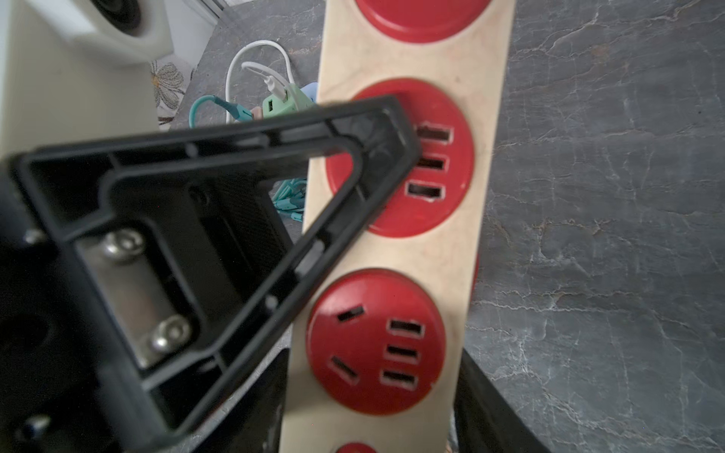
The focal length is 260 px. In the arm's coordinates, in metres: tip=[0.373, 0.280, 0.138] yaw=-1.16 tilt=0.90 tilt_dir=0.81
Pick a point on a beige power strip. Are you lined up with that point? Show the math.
Beige power strip: at (461, 63)
Going straight down, the gripper lands at: (438, 341)
Error right in the image: about 0.046 m
Error up in the image: about 0.071 m
Image right, in the arm's axes = (cos(yaw), sin(yaw)) = (cos(-1.16), sin(-1.16)) = (0.399, -0.917)
Image up, in the arm's axes = (-sin(yaw), cos(yaw)) = (0.917, 0.399)
Move = error right * image right + error up * image up = 0.046 * (0.399, -0.917) + 0.071 * (0.917, 0.399) = (0.083, -0.014) m
Goal = tip + move = (0.373, 0.280) + (0.083, -0.014) = (0.456, 0.266) m
Distance to move = sqrt(0.083^2 + (-0.014)^2) = 0.084 m
Lined up (within 0.02 m)? 0.084 >= 0.02, so no
